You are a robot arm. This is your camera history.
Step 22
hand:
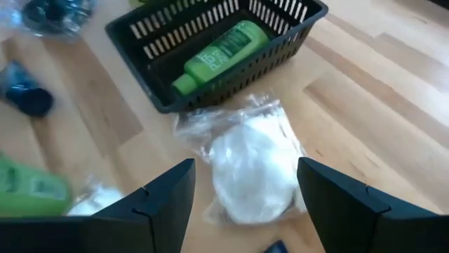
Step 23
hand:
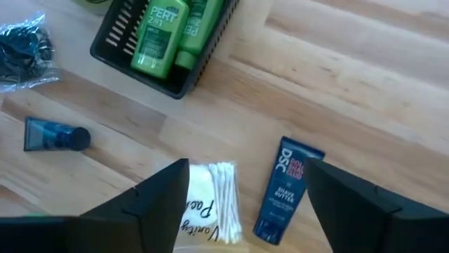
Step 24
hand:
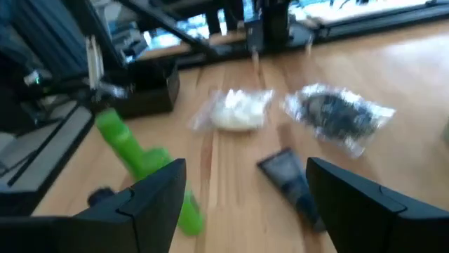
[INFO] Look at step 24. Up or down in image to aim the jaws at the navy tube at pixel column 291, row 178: Down.
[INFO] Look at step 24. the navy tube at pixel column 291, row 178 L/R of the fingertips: Right.
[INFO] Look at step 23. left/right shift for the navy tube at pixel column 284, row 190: Right: 1.7 in.
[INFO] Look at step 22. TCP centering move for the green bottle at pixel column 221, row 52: Left: 0.7 in, up: 1.8 in.
